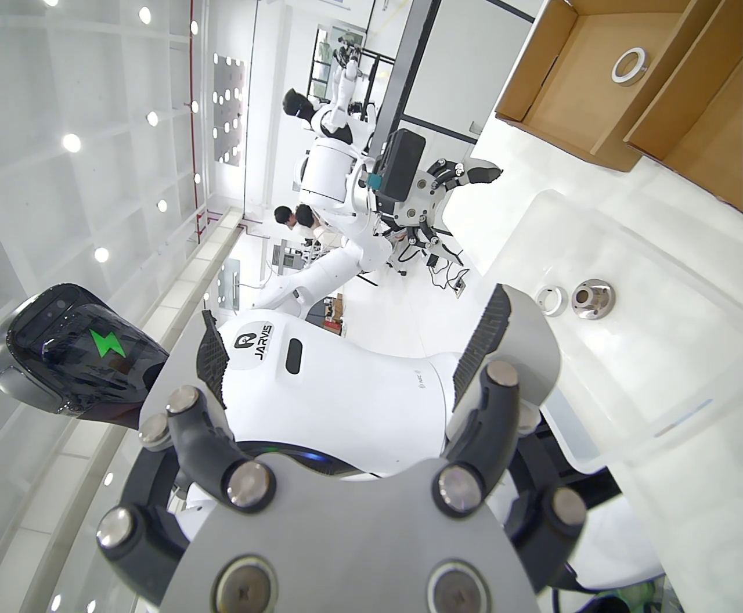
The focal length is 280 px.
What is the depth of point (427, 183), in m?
0.357
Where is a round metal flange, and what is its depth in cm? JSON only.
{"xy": [592, 299], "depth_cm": 34.6}
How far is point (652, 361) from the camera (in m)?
0.284
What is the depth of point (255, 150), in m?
5.281
